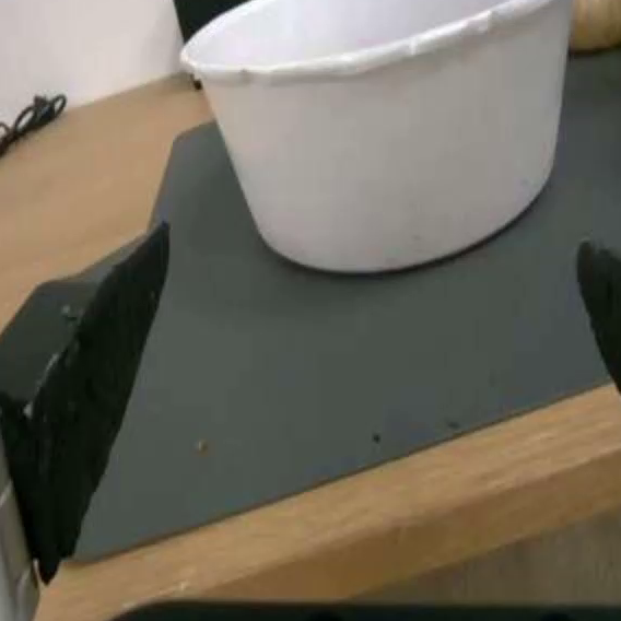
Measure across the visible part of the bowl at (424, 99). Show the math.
Real size ≈ 16.9 cm
Edges: (233, 165), (566, 50)
Size in pixels = sqrt((566 - 233)^2 + (165 - 50)^2) = 352 px
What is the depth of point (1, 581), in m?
0.060
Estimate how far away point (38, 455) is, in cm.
7.9
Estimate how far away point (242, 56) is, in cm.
35.9
